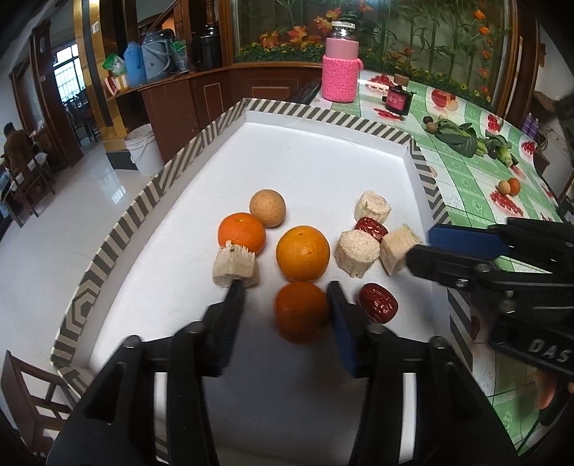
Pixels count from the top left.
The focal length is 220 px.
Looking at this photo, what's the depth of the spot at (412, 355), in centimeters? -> 6.3
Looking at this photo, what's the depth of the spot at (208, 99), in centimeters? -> 110.8
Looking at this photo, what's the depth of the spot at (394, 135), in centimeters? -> 23.1
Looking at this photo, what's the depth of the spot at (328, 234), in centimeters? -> 16.3
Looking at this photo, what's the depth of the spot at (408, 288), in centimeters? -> 13.6
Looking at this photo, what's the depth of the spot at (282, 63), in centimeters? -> 94.6
